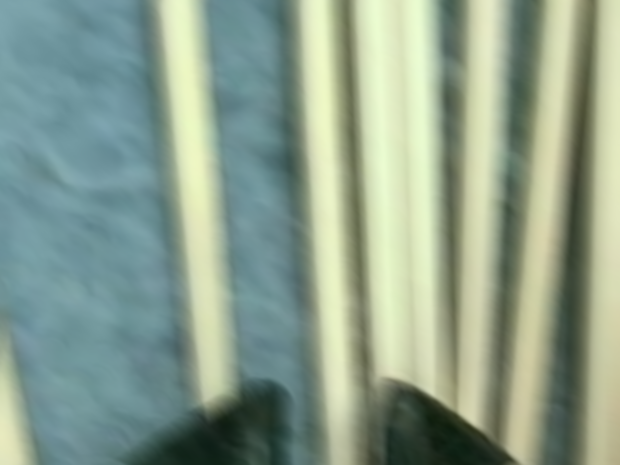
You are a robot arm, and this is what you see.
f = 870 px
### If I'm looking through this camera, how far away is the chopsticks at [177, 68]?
115mm, roughly.

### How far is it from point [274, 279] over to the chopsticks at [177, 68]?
33mm or so.

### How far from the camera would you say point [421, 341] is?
Somewhere near 126mm.

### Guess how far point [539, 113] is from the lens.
Roughly 118mm from the viewpoint.

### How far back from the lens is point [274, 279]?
Around 127mm.

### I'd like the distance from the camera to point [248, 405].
Somewhere near 116mm.

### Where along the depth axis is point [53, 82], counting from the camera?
Its depth is about 120mm.

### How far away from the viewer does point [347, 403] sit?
Estimated at 129mm.

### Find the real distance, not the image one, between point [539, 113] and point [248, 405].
About 56mm, straight-line.

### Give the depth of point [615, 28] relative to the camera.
The camera is 112mm from point [615, 28].

